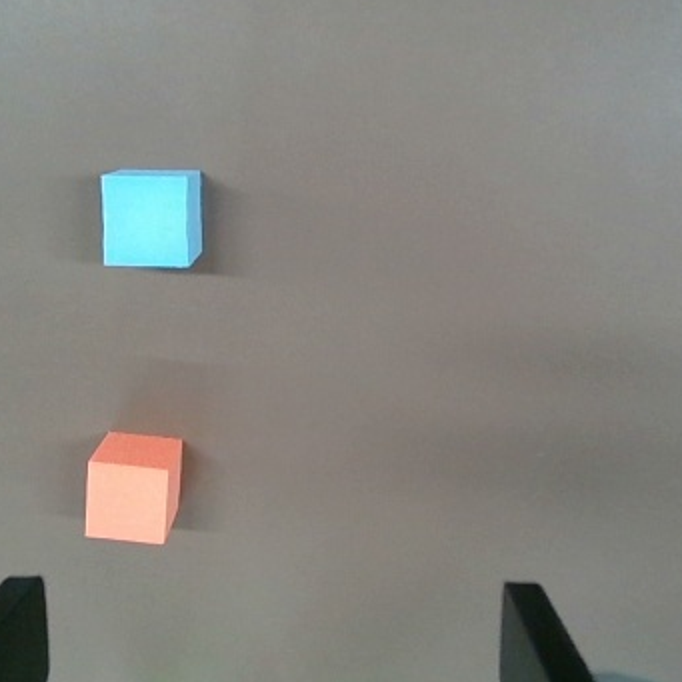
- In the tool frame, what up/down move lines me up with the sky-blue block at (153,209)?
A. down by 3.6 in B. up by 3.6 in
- B. up by 3.6 in
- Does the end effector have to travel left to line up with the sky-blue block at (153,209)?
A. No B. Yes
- B. Yes
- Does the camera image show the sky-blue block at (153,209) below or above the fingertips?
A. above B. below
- A. above
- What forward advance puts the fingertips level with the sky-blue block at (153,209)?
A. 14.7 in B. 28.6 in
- A. 14.7 in
